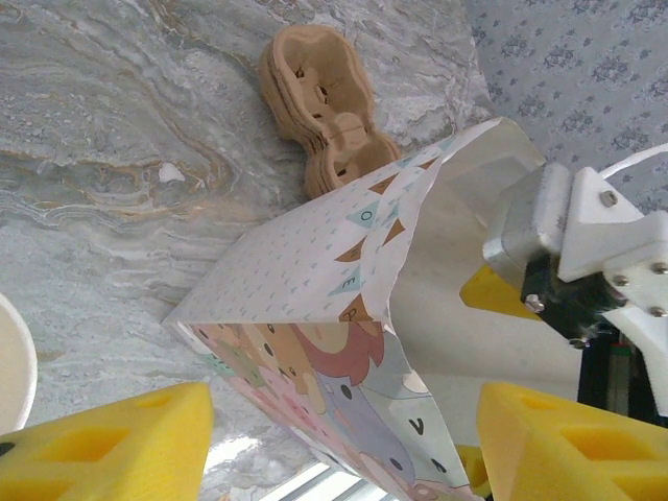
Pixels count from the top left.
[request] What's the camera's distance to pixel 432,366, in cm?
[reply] 36.0 cm
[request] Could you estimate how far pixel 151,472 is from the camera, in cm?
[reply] 6.6 cm
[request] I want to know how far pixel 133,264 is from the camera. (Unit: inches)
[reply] 12.7 in
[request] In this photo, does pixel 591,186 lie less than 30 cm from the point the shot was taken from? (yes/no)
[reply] yes
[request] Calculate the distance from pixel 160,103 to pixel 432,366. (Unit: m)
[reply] 0.335 m
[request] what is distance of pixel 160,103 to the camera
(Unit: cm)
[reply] 36.0 cm
